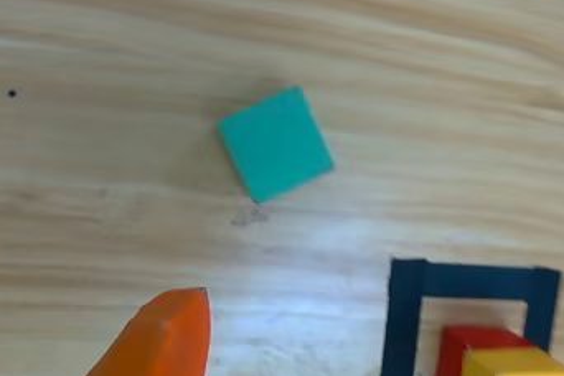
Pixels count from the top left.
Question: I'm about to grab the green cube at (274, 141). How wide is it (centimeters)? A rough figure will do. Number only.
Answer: 4

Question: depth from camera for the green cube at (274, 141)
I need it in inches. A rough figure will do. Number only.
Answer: 11

